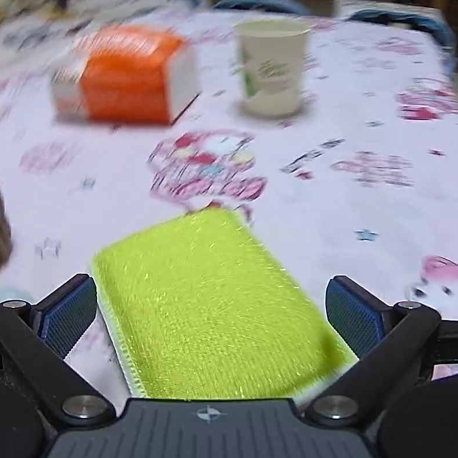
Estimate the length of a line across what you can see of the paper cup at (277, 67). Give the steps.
Physical size ≈ 5.0 cm
Opposite edges: (242, 69), (303, 67)
Size in the image = √((303 − 242)² + (69 − 67)²) = 61 px
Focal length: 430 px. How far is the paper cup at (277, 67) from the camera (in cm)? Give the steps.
Distance from the camera = focal length × physical size ÷ size in the image = 430 × 5.0 ÷ 61 = 35.2 cm
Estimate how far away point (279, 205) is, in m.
0.240
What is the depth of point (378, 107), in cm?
35.6
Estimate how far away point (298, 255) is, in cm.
20.4
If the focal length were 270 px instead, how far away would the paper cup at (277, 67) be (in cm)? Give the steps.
Distance from the camera = focal length × physical size ÷ size in the image = 270 × 5.0 ÷ 61 = 22.1 cm
